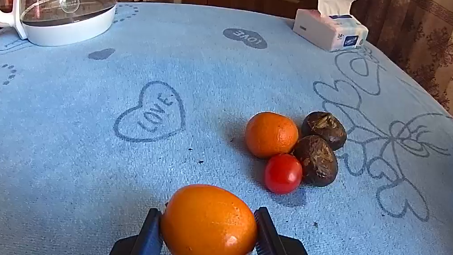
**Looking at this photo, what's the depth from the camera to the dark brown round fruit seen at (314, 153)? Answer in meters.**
It's 0.186 meters away.

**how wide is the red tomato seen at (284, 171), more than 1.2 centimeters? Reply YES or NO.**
YES

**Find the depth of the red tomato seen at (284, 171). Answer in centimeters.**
Estimated at 17.9 centimeters.

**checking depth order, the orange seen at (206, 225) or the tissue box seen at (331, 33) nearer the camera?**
Closer: the orange

